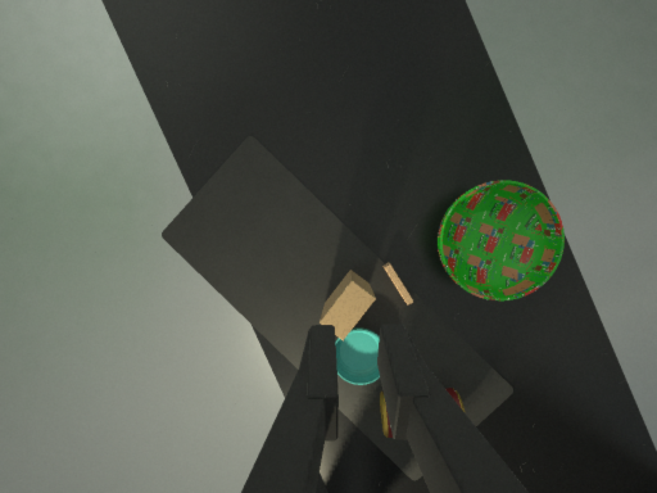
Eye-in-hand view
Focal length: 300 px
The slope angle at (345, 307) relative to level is 0 degrees.
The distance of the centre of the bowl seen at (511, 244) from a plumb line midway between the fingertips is 22.4 centimeters.
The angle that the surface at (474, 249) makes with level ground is 0 degrees.
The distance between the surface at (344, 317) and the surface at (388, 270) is 12.3 centimeters.
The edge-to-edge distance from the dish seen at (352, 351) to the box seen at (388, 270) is 6.9 centimeters.
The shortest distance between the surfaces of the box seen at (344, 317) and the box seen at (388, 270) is 3.5 centimeters.
